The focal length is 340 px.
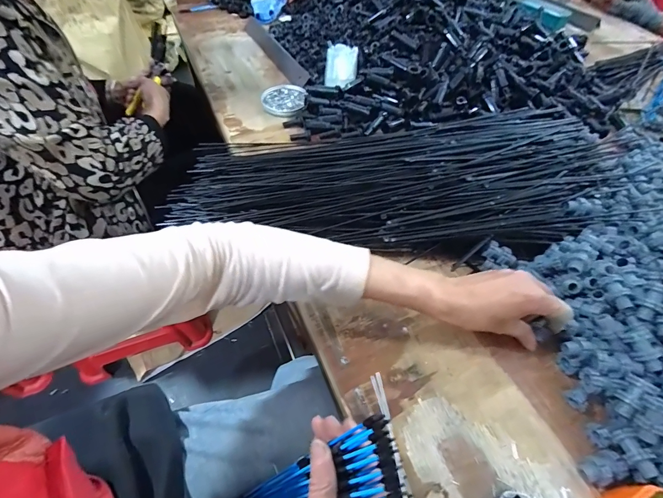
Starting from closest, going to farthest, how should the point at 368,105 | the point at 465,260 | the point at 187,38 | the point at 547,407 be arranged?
1. the point at 547,407
2. the point at 465,260
3. the point at 368,105
4. the point at 187,38

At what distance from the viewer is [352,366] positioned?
37.4cm

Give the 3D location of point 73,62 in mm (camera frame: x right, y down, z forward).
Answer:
(-444, -320, 582)

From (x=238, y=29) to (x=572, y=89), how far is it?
76.6cm

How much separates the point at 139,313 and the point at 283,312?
924 millimetres

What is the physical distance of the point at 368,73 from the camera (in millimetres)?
653

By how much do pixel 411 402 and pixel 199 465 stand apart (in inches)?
9.76

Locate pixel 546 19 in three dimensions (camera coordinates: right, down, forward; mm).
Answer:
(545, -581, 858)

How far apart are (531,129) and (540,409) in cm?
40.1

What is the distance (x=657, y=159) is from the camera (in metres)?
0.57

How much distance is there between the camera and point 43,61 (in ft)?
1.56

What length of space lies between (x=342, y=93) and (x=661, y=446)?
0.63 m

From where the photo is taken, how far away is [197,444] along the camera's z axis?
38.8cm

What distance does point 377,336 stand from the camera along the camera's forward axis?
0.40 meters

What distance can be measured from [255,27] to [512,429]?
37.66 inches

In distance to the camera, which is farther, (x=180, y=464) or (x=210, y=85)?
(x=210, y=85)

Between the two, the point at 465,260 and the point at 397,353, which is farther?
the point at 465,260

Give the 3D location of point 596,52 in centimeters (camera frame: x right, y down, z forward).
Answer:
(61.8, -45.8, 79.0)

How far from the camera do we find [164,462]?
378mm

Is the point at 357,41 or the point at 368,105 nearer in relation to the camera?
the point at 368,105

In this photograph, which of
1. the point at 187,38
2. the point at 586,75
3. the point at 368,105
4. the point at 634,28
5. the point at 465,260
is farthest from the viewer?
the point at 634,28

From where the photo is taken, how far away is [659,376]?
0.33m

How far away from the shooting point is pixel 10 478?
0.19 metres
